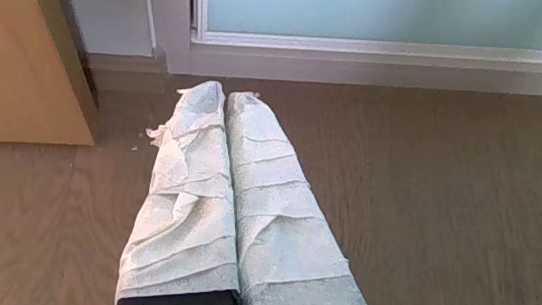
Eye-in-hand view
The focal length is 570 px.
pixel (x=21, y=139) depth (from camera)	27.6 inches.
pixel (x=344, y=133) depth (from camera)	32.0 inches.
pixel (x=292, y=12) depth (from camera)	28.3 inches.
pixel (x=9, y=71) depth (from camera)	21.1 inches.
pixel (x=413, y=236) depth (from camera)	30.2 inches.
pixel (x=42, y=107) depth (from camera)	24.5 inches.
